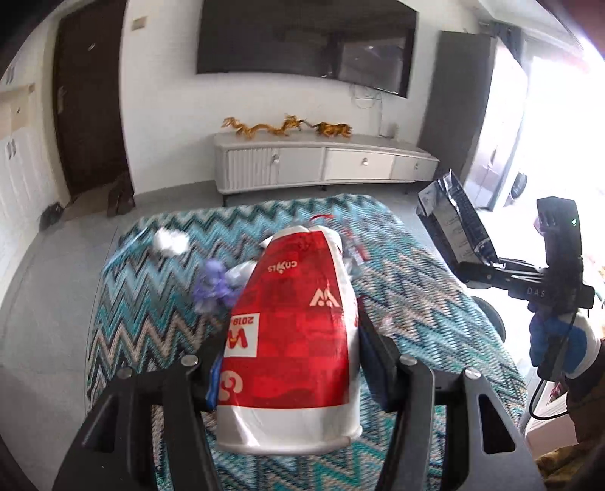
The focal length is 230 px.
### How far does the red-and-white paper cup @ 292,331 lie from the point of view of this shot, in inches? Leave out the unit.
3.4

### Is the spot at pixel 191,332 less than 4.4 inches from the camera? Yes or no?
no

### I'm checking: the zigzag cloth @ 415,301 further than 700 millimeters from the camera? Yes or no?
no

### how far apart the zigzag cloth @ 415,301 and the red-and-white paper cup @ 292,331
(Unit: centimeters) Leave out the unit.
30.5

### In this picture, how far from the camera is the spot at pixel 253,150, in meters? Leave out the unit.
1.144

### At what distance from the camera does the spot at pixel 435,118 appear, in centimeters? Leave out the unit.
160.7

